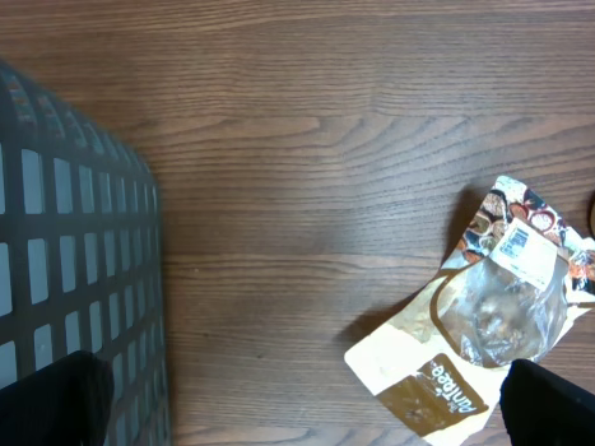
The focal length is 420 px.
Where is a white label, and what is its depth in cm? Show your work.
Pixel: (523, 254)
Edges: (502, 237), (553, 271)
Span in pixels = sqrt((553 - 502)^2 + (271 - 237)^2) = 61 px
Real span ≈ 4.9 cm
Distance from the camera = focal length * real span / span in pixels = 420 * 4.9 / 61 = 33.7 cm
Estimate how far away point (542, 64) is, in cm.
35.9
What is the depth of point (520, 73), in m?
0.36
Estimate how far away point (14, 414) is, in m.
0.07
